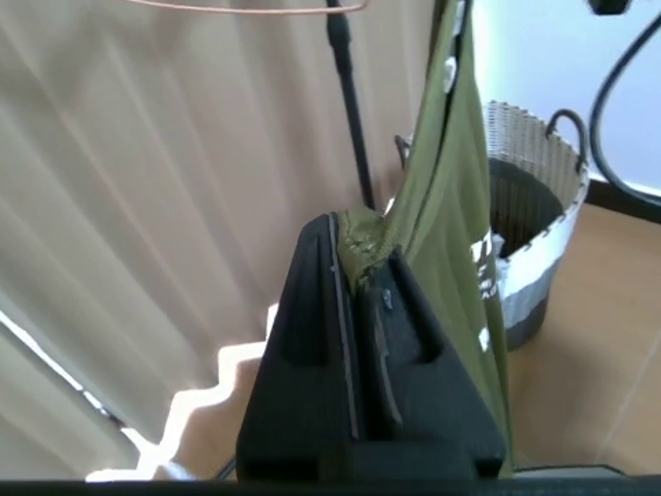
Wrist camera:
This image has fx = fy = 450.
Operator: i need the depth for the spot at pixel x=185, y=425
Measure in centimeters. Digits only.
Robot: 112.4
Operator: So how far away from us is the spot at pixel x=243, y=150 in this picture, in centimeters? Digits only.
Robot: 95.1
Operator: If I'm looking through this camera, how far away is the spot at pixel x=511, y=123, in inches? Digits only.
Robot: 42.6
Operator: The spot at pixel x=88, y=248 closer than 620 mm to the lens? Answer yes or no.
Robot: no
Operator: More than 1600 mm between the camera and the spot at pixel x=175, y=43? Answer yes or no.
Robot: no
